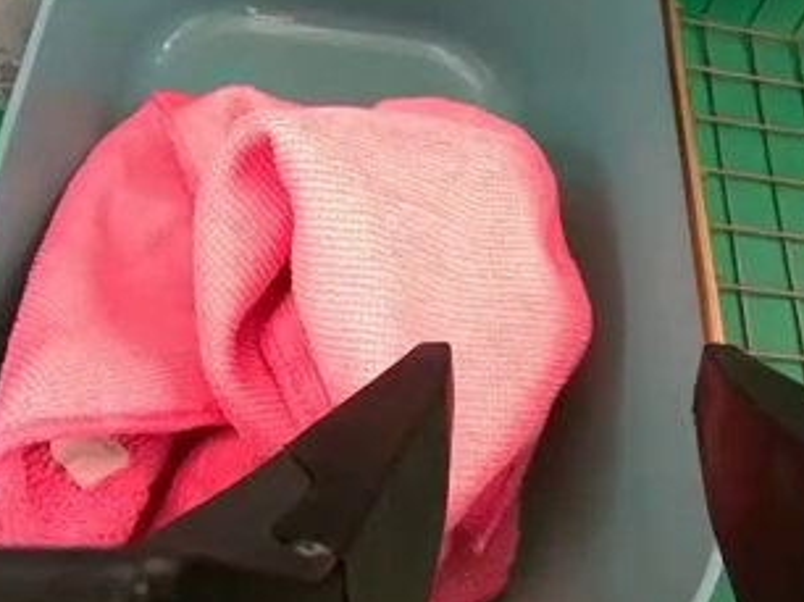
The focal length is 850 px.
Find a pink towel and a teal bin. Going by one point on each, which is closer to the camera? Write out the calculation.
Pink towel: pixel (306, 332), depth: about 19.8 cm
Teal bin: pixel (610, 95), depth: about 27.9 cm
Depths: 19.8 < 27.9
Closer: pink towel
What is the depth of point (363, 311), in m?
0.194
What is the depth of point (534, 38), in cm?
34.1
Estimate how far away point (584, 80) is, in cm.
30.7
